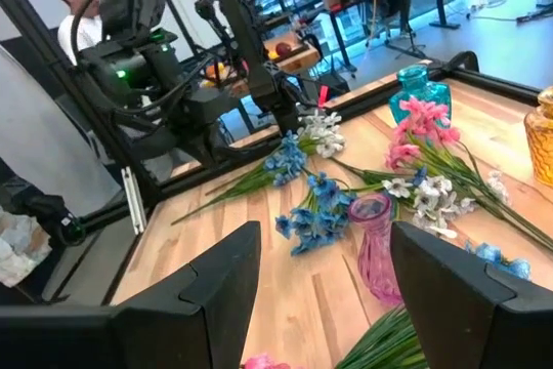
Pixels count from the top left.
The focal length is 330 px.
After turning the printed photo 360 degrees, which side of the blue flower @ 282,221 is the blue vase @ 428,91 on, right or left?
Right
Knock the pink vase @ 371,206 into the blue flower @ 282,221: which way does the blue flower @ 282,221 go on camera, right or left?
Left
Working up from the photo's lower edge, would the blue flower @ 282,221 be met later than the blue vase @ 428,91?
No
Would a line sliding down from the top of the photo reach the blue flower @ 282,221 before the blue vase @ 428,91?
No
